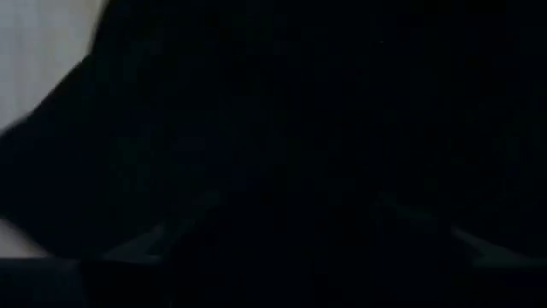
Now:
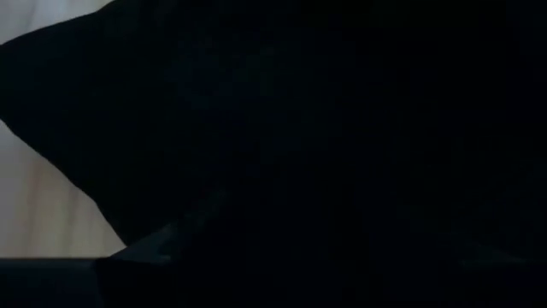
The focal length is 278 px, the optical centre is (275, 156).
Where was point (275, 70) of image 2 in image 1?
[227, 151]
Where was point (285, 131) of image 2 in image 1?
[242, 209]
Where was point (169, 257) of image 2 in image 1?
on the gripper
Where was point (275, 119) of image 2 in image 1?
[233, 198]
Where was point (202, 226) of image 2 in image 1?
on the gripper
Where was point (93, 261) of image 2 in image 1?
on the gripper
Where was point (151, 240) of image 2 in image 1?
on the gripper
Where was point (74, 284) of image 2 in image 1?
on the gripper
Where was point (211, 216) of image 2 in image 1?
on the gripper
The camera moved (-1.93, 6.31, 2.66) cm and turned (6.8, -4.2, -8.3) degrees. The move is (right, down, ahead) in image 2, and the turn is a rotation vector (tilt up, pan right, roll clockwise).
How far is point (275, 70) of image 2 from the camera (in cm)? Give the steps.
In image 1: (227, 151)
Lens distortion: small
With the camera's turn undone = (227, 151) rotated by (-6.8, 4.2, 8.3) degrees = (246, 178)
Disparity in y = 178 - 70 = 108 px
Pixels from centre = 178 - 156 = 22 px
Depth = (focal length × move down - pixels from centre × move ahead) / disparity = (278 × 6.31 - 22 × 2.66) / 108 = (1754.18 - 58.52) / 108 = 1695.66 / 108 = 15.7 cm
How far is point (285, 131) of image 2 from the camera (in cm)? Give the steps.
In image 1: (242, 209)
Lens distortion: small
With the camera's turn undone = (242, 209) rotated by (-6.8, 4.2, 8.3) degrees = (252, 240)
Disparity in y = 240 - 131 = 109 px
Pixels from centre = 240 - 156 = 84 px
Depth = (focal length × move down - pixels from centre × move ahead) / disparity = (278 × 6.31 - 84 × 2.66) / 109 = (1754.18 - 223.44) / 109 = 1530.74 / 109 = 14.0 cm
